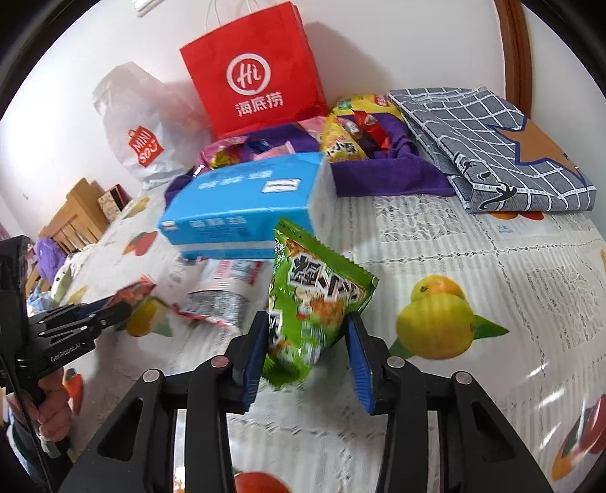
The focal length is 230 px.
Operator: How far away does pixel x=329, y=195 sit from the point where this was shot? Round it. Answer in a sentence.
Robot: The distance from the camera to pixel x=329, y=195 is 20 cm.
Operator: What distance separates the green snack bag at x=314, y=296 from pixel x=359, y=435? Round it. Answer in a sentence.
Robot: The segment joining the green snack bag at x=314, y=296 and pixel x=359, y=435 has a length of 8 cm.
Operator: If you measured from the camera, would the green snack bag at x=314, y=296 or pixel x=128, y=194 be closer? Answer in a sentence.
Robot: Comparing the green snack bag at x=314, y=296 with pixel x=128, y=194, the nearer to the camera is the green snack bag at x=314, y=296.
